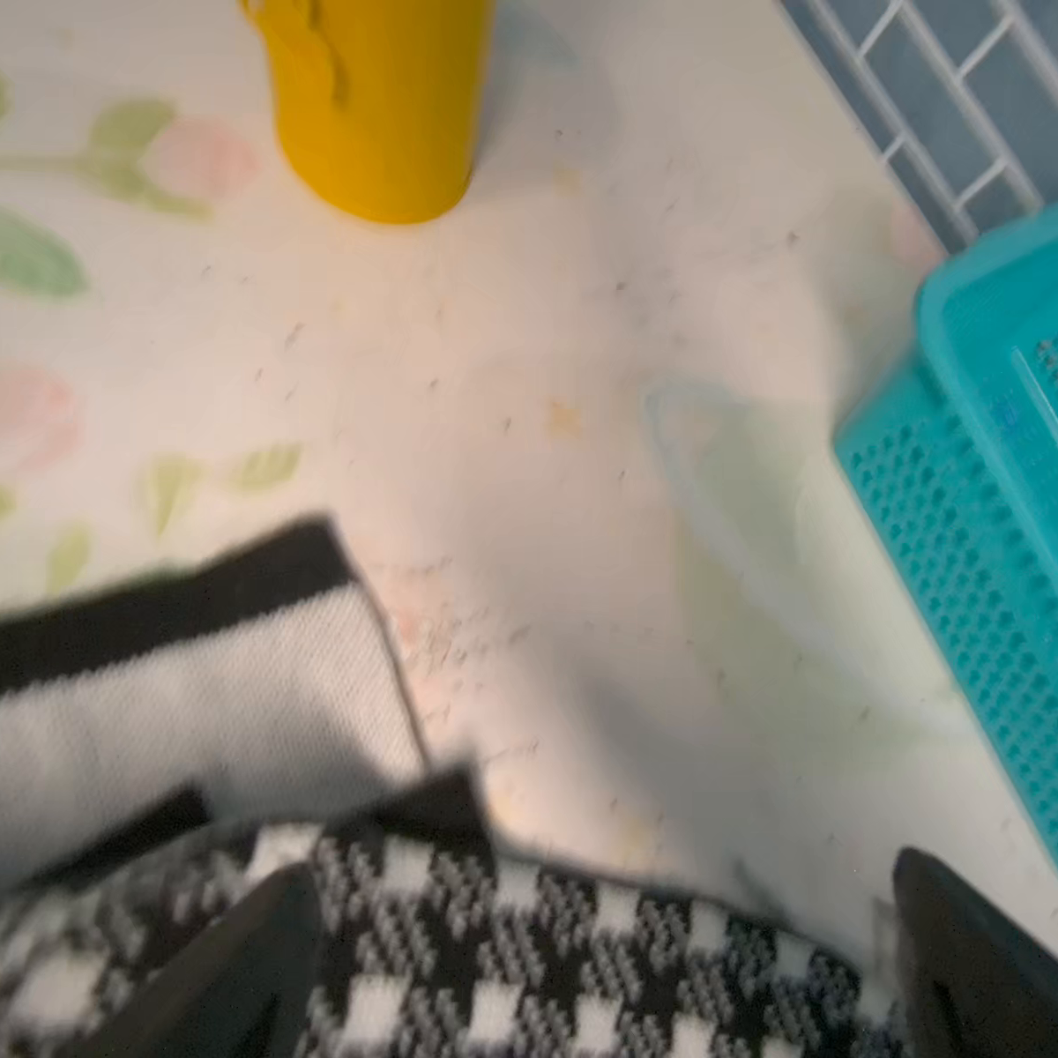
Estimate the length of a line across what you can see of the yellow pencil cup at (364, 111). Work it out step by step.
Physical size ≈ 8.6 cm
Edge pixels: (275, 111), (477, 111)
Size in the image = 477 − 275 = 202 px
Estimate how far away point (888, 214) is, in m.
0.47
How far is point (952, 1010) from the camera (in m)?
0.08
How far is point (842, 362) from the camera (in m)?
0.40
